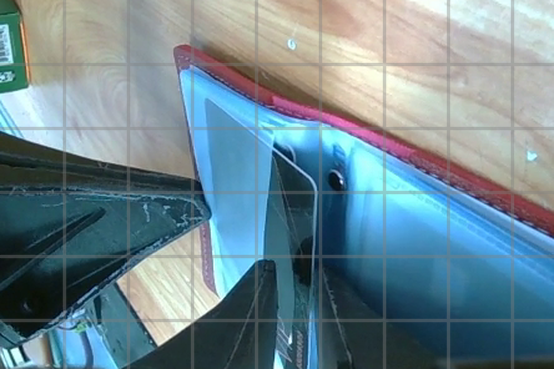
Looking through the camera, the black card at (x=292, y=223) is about 14.4 centimeters away.
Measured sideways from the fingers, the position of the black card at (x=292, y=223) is 0.3 centimeters to the right.
